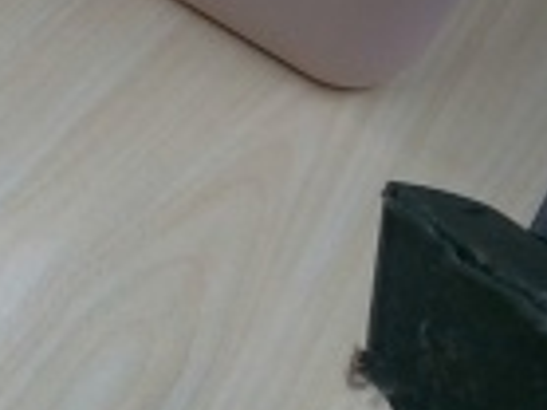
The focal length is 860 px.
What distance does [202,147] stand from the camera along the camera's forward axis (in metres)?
0.230

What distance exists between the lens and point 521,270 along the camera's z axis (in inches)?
3.48

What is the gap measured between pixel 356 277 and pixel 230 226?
0.033 metres

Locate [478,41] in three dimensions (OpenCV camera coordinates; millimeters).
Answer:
(59, -50, 278)

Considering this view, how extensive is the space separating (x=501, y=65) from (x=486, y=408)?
20.1cm

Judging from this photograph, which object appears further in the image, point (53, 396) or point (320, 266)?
point (320, 266)

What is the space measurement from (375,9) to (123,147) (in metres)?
0.072

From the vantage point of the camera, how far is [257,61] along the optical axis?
0.825ft

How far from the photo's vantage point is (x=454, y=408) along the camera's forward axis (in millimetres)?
94

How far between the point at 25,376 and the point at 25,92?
0.264 ft

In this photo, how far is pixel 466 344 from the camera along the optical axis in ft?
0.302

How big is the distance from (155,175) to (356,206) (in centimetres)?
5.3

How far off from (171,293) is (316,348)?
1.42 inches

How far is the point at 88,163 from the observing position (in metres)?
0.218

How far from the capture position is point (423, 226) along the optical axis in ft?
0.326

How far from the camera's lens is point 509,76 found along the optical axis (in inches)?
10.76

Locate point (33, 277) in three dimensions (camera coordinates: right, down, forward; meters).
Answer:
(-0.057, 0.017, 0.197)

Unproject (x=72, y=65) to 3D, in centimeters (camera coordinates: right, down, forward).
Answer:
(-5.6, -3.9, 23.3)

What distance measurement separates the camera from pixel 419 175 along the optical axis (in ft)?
0.803
